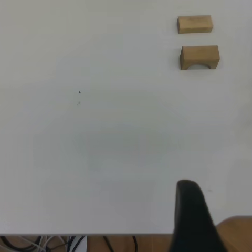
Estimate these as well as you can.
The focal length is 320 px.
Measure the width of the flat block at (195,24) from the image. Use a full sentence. The estimated width of the flat block at (195,24) is 3.0 centimetres.
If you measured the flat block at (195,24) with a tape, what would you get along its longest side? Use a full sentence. End to end, the flat block at (195,24) spans about 6.3 centimetres.
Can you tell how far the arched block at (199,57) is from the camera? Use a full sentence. The distance from the camera to the arched block at (199,57) comes out to 54.0 centimetres.
